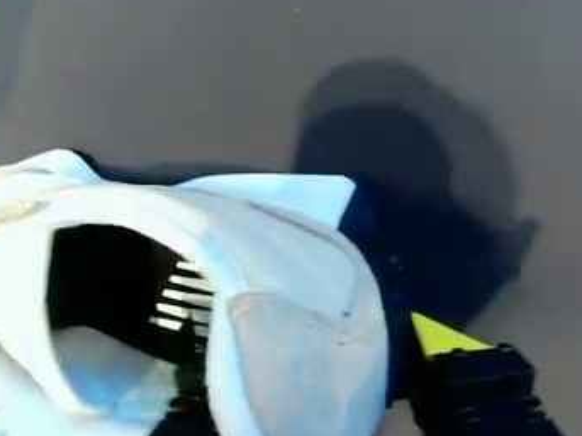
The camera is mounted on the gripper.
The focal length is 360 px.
Seen from the camera, the spot at x=401, y=150 lies at a depth of 147 mm.
The actual distance between the spot at x=401, y=150 and the spot at x=131, y=56 is close to 150 mm.
Comparing the spot at x=475, y=48 and the spot at x=148, y=21, the smaller distance from the camera belongs to the spot at x=475, y=48.
